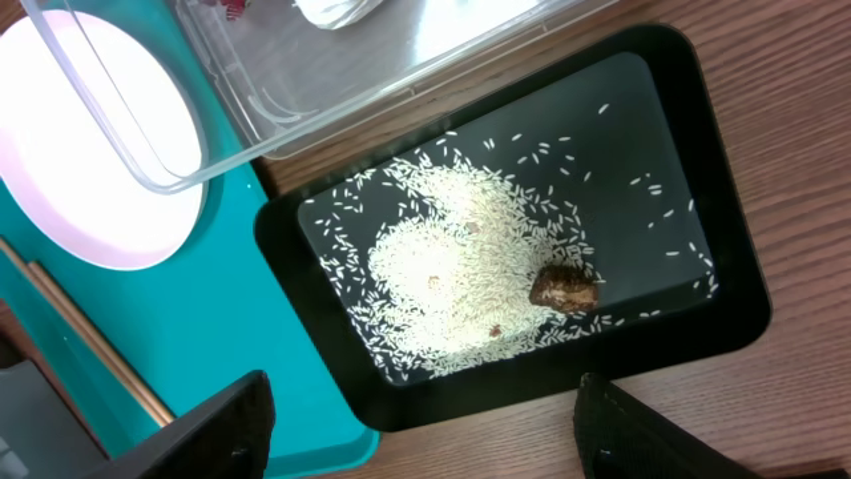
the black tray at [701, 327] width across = 27.5 centimetres
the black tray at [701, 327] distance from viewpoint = 27.0 centimetres
